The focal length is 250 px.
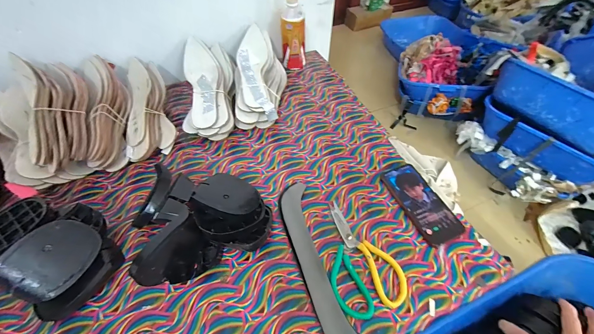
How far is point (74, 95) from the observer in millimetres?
550

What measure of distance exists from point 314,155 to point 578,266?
53.8cm

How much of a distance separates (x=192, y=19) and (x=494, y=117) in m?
1.432

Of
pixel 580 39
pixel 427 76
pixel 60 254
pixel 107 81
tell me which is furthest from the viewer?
pixel 427 76

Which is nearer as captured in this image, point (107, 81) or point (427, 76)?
point (107, 81)

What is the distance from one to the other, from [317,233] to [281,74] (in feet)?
1.510

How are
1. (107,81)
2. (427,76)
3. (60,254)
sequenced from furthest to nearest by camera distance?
(427,76) → (107,81) → (60,254)

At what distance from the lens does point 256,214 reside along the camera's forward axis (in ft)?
1.398

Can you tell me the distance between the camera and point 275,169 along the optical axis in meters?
0.536

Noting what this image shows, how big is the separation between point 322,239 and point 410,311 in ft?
0.543

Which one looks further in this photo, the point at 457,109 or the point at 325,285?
the point at 457,109

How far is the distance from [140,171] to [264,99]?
1.036 ft

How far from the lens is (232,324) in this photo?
367mm

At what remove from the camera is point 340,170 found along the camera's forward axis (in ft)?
1.745

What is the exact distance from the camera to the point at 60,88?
540 millimetres

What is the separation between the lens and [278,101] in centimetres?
63.9

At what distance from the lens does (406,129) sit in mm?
1578

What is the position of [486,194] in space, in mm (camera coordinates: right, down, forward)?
(989, 143, 1313)

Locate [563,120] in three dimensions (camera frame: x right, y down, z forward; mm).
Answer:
(1107, -192, 1047)

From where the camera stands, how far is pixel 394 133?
5.063 ft

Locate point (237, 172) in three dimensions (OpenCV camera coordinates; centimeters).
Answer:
(-12.5, 1.1, 53.1)

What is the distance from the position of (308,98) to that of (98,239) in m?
0.542

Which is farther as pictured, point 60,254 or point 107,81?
point 107,81
